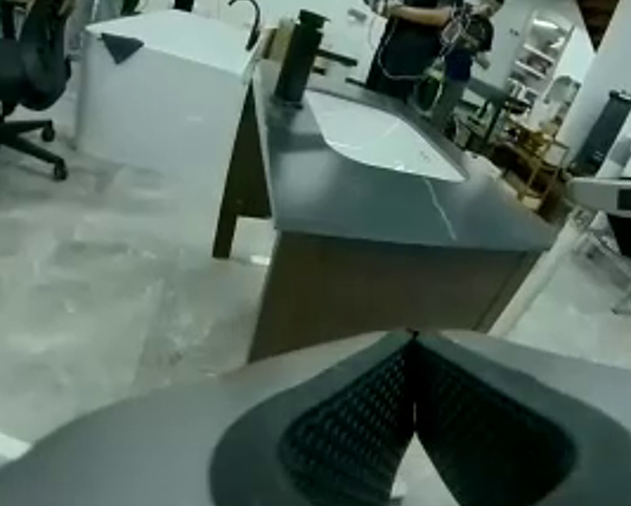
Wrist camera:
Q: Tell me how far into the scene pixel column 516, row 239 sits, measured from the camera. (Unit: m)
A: 0.459
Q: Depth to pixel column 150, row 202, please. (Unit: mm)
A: 1502
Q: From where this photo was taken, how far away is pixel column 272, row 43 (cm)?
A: 377.0
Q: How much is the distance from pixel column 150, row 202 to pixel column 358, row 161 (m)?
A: 1.243
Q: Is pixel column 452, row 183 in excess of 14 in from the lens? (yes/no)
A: yes
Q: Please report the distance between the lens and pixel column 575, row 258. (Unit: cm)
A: 218.7
